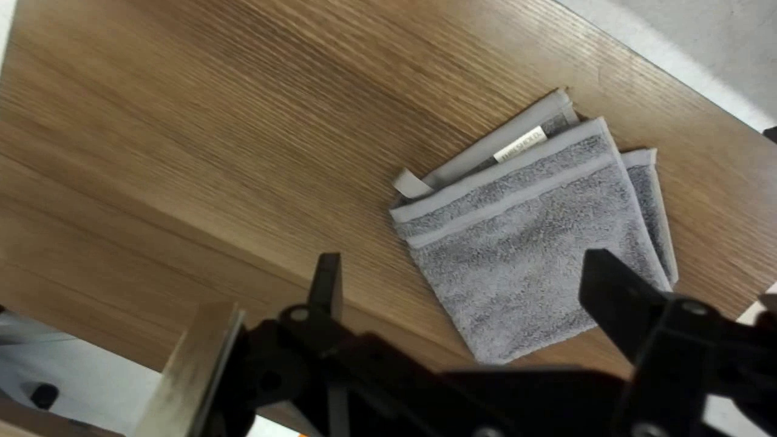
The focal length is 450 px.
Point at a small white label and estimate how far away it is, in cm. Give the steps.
Position in the image: (521, 144)
Opposite edges: (493, 157), (544, 131)
Span in pixels = √((544 − 493)² + (157 − 131)²) = 57 px
Physical span ≈ 4.1 cm
Depth = focal length × physical span / span in pixels = 450 × 4.1 / 57 = 32.4 cm
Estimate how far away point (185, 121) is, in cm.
35.4
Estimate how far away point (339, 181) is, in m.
0.365
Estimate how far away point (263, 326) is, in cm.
12.0
